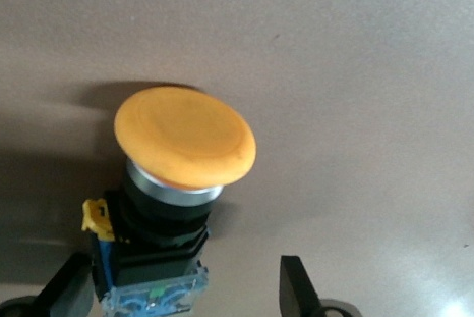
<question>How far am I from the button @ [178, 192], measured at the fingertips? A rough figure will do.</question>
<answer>3 inches</answer>
